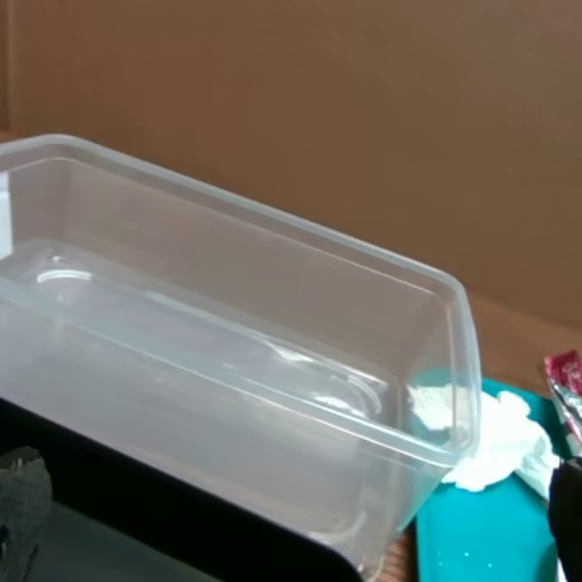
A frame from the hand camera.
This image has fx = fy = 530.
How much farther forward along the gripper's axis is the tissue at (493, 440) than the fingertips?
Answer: 0.20 m.
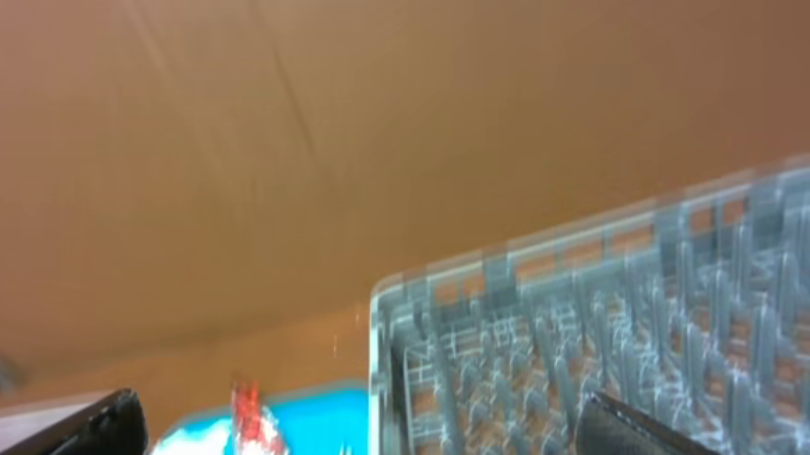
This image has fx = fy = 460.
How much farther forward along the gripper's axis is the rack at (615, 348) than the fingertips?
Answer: 0.30 m.
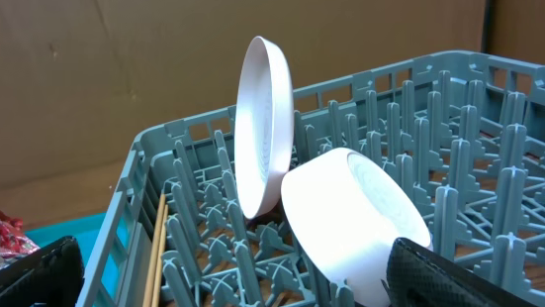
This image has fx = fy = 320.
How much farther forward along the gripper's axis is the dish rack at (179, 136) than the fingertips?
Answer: 0.35 m.
